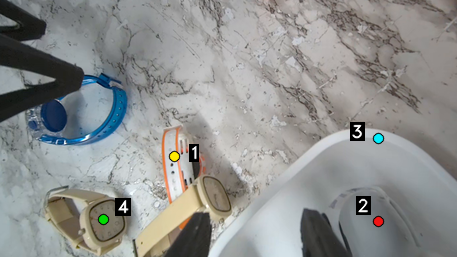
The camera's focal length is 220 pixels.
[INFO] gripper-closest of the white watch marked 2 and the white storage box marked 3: The white storage box.
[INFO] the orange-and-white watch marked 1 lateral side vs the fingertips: Left.
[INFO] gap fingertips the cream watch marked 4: 14.9 cm.
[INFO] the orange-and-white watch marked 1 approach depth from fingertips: 7.2 cm.
